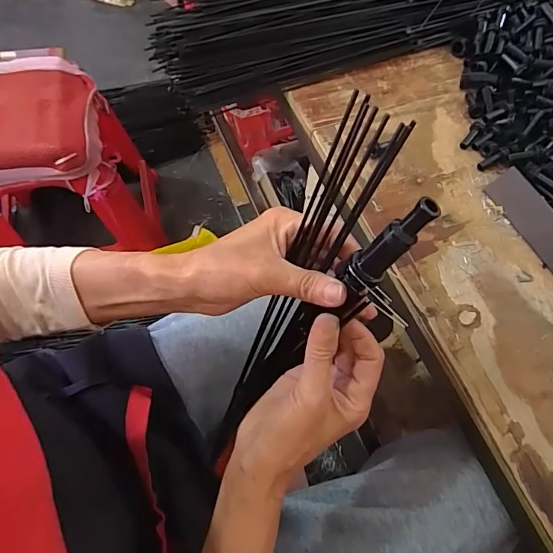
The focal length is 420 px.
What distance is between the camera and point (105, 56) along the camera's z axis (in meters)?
1.566

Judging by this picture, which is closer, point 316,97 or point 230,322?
point 230,322

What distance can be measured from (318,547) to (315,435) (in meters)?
0.174

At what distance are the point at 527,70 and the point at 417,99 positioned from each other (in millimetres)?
132

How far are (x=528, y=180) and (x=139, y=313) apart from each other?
1.351 ft

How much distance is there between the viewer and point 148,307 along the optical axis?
1.082ft

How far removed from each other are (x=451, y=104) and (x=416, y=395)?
746 mm

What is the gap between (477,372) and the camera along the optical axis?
1.171 feet

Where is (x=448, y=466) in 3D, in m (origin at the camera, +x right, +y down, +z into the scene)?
(0.164, 0.180, 0.381)

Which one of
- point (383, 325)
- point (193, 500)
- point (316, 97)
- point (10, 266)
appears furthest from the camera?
point (383, 325)

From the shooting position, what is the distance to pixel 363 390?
11.51 inches

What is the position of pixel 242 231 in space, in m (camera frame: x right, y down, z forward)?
(-0.022, -0.031, 0.296)

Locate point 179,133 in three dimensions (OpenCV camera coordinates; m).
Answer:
(-0.311, -0.471, 1.408)

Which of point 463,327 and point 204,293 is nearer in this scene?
point 204,293

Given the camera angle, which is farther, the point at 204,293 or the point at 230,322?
the point at 230,322

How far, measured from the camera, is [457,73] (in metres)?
0.539

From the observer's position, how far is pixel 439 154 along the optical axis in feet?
1.553

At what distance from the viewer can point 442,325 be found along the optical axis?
38.0 cm

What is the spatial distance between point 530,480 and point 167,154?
134.0 cm

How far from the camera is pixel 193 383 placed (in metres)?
0.458

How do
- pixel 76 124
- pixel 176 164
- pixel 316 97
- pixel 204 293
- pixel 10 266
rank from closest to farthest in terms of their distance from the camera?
pixel 204 293 → pixel 10 266 → pixel 316 97 → pixel 76 124 → pixel 176 164

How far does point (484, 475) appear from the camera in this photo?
36.9 centimetres

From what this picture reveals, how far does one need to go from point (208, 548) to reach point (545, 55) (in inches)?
24.25
